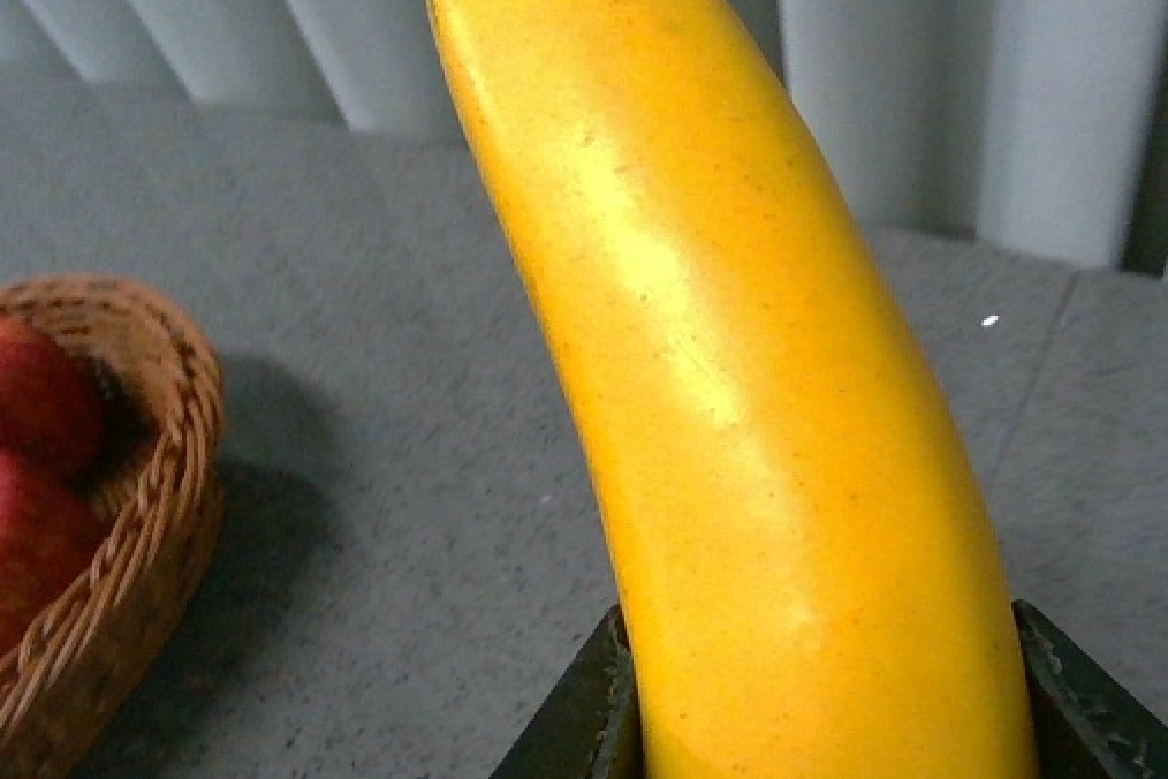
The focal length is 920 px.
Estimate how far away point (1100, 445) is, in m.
0.335
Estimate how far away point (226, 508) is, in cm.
38.2
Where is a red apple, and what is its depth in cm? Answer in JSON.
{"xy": [35, 535], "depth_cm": 30.3}
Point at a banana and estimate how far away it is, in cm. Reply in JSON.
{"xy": [839, 754], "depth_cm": 6.9}
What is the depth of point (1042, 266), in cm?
40.1
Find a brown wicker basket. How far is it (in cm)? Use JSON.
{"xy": [42, 706], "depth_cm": 25.8}
